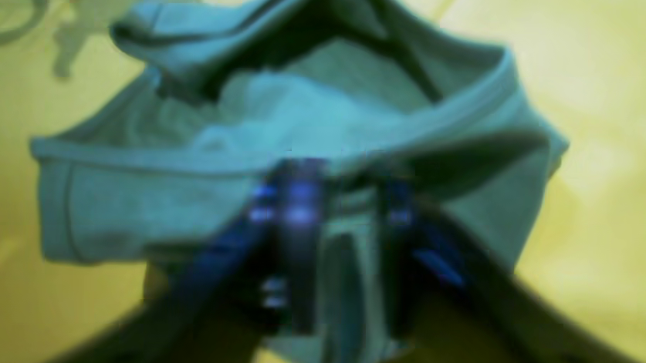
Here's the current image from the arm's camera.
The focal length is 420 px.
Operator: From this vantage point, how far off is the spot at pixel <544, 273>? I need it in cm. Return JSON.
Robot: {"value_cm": 21.5}
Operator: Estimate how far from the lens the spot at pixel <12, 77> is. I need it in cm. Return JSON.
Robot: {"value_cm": 29.8}
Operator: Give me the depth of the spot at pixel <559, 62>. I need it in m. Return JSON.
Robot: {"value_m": 0.252}
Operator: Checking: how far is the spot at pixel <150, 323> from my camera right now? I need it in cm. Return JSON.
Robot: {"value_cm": 6.6}
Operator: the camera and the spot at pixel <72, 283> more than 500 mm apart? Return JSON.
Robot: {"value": false}
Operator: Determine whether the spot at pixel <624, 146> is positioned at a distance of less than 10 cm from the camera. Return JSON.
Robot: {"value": false}
